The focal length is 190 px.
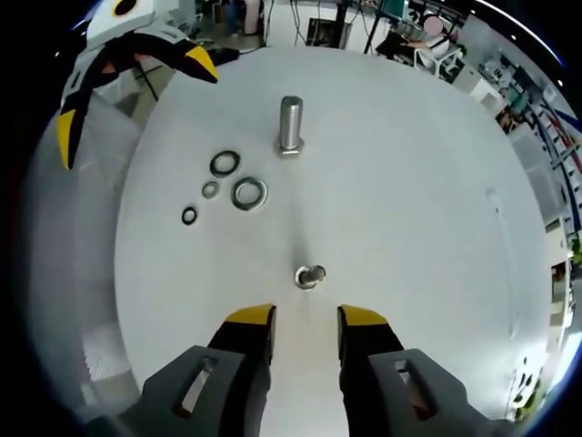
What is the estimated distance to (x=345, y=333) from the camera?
7.4cm

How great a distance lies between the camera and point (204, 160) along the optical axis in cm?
19.1

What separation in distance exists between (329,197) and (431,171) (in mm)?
164

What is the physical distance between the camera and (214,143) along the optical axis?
0.200 metres

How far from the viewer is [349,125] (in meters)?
0.226

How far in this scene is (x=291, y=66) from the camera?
0.277m

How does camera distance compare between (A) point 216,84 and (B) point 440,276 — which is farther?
(A) point 216,84

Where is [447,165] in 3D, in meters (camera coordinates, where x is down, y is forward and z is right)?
(-0.090, 0.227, 0.235)

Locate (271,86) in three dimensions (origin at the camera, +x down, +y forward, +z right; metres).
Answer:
(-0.212, 0.246, -0.043)

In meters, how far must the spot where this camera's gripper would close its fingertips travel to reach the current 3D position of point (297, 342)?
0.042

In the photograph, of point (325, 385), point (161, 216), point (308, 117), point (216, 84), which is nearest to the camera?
point (325, 385)

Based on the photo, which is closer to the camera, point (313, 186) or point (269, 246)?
point (269, 246)

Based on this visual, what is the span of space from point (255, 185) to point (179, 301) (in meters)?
0.134

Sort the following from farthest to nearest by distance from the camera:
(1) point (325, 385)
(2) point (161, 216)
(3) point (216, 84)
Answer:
(3) point (216, 84)
(2) point (161, 216)
(1) point (325, 385)

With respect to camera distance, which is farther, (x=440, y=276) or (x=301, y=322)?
(x=440, y=276)

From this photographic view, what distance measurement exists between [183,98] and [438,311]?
473 millimetres

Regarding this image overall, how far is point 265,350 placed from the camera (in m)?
0.071

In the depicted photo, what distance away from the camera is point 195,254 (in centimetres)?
15.7

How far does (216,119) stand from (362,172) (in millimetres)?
198

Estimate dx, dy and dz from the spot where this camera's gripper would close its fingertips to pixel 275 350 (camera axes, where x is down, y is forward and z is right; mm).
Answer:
(45, 9, -24)

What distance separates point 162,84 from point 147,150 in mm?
217

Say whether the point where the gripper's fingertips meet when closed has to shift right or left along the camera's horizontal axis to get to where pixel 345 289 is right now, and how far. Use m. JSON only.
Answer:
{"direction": "right", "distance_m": 0.036}

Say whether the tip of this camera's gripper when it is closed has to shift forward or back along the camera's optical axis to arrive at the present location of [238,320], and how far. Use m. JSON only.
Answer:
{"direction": "back", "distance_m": 0.040}

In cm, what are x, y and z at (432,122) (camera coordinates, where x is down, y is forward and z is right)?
(-18.9, 26.3, 25.3)

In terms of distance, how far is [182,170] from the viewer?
0.185 metres

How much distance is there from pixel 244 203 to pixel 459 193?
0.295 meters

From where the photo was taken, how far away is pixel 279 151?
0.197m
